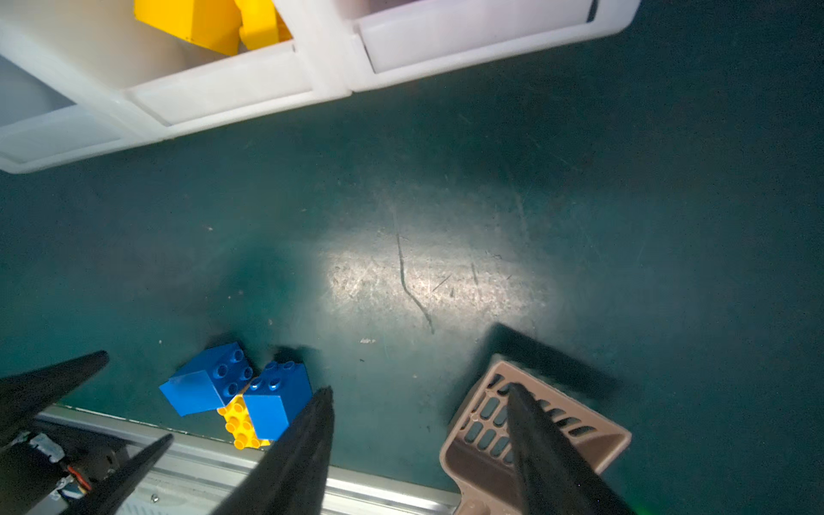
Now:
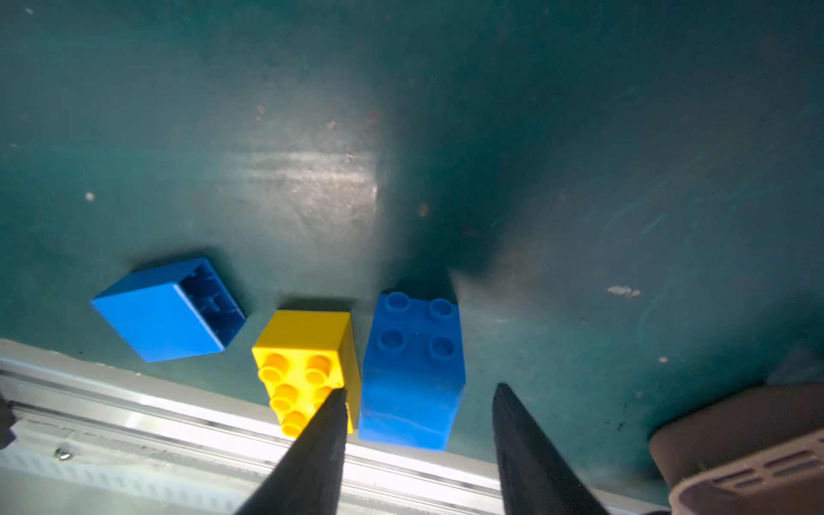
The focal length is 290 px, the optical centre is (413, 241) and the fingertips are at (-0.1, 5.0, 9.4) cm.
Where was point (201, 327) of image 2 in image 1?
[211, 388]
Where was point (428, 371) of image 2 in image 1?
[266, 394]
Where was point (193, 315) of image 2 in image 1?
[207, 380]
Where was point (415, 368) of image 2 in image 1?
[261, 393]
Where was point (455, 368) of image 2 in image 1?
[279, 391]
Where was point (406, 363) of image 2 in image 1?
[258, 391]
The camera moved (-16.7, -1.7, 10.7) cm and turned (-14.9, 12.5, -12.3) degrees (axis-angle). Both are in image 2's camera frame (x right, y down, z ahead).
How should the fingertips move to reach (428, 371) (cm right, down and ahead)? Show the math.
Same point in image 1: (266, 394)
Lens distortion: small
Corrected for the turn = (266, 394) rotated by (14.9, -12.5, 12.3) degrees = (169, 281)
Shift in x = 169 - 428 = -259 px
Pixels from centre = 169 - 413 = -244 px
Depth = (focal length · move right - pixels from centre · move ahead) / shift = (290 · (-16.7) - (-244) · 10.7) / (-259) = (-4843 - (-2610.8)) / (-259) = -2232.2 / (-259) = 8.6 cm
Right of the camera ≈ 0.4 cm
Down from the camera ≈ 3.6 cm
Offset = (right, down, depth) - fingertips = (0.4, 3.6, 8.6) - (-0.1, 5.0, 9.4) = (0.5, -1.4, -0.8) cm
Between the fingers? maybe
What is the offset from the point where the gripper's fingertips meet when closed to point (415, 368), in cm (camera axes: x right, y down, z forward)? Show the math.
Same point in image 1: (261, 393)
Lens distortion: small
Corrected for the turn = (261, 393) rotated by (14.9, -12.5, 12.3) degrees = (163, 279)
Shift in x = 163 - 415 = -252 px
Pixels from centre = 163 - 413 = -250 px
Depth = (focal length · move right - pixels from centre · move ahead) / shift = (290 · (-16.7) - (-250) · 10.7) / (-252) = (-4843 - (-2675)) / (-252) = -2168 / (-252) = 8.6 cm
Right of the camera ≈ 0.1 cm
Down from the camera ≈ 3.5 cm
Offset = (right, down, depth) - fingertips = (0.1, 3.5, 8.6) - (-0.1, 5.0, 9.4) = (0.2, -1.5, -0.8) cm
Between the fingers? maybe
